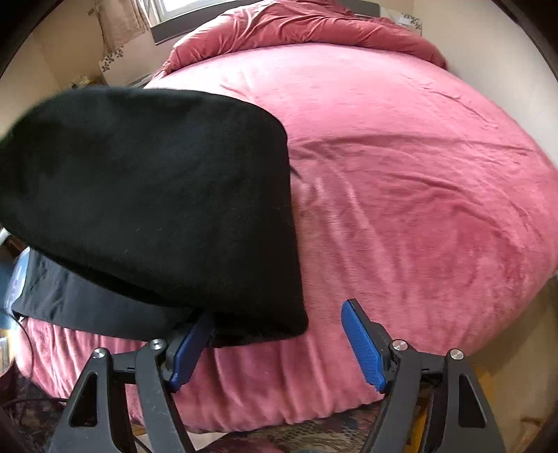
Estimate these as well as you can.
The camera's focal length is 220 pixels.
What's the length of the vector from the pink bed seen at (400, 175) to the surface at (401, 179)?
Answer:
0.6 centimetres.
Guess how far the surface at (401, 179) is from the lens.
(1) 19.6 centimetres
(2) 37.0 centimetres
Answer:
1
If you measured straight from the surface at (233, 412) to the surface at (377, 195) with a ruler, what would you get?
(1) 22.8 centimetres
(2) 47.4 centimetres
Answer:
1
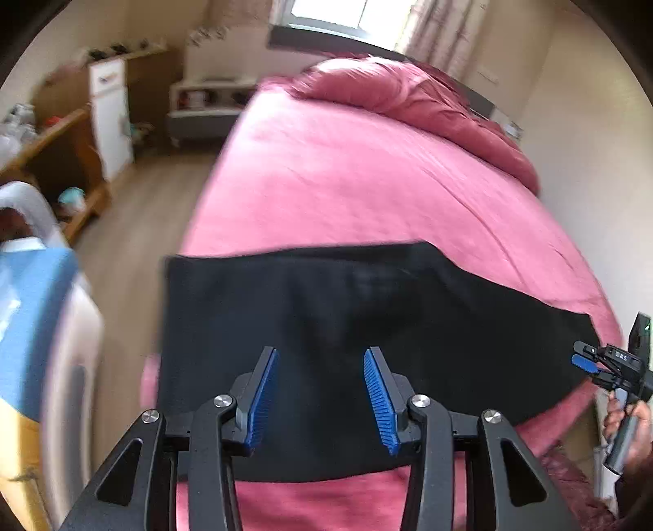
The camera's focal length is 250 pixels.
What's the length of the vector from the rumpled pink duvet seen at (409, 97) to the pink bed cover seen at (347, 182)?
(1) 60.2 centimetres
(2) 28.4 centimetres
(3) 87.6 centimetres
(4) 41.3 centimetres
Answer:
3
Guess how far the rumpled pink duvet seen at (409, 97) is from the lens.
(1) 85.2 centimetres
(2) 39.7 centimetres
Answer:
1
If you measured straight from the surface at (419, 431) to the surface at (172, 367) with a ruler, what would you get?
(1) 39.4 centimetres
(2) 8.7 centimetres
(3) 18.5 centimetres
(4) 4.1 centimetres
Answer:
3
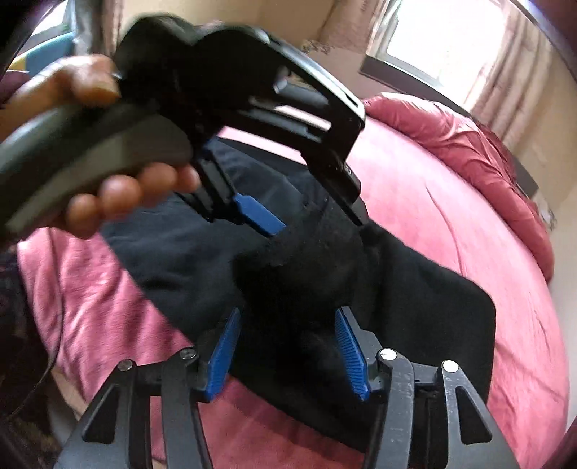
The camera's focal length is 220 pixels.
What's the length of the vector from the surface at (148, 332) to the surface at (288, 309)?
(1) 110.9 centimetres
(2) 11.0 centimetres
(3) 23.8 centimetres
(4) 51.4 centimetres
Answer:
2
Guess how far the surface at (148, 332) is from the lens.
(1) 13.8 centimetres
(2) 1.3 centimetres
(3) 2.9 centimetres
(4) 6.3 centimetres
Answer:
1
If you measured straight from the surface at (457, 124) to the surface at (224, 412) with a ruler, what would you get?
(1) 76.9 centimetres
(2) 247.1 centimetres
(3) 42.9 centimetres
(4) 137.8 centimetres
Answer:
4
